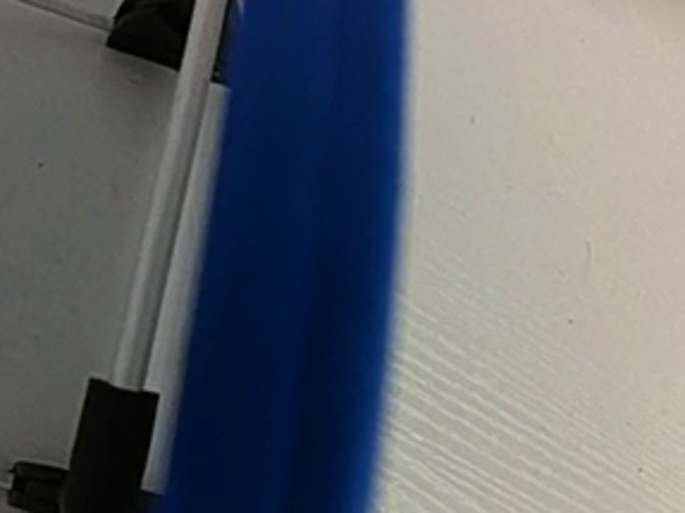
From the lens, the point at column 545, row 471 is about 297 mm away.
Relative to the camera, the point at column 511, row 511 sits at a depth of 285 mm.
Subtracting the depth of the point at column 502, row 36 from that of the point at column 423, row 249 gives -59 mm.
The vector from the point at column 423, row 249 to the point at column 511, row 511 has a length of 102 mm.
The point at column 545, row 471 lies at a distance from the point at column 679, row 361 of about 98 mm.
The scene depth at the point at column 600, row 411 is 319 mm.
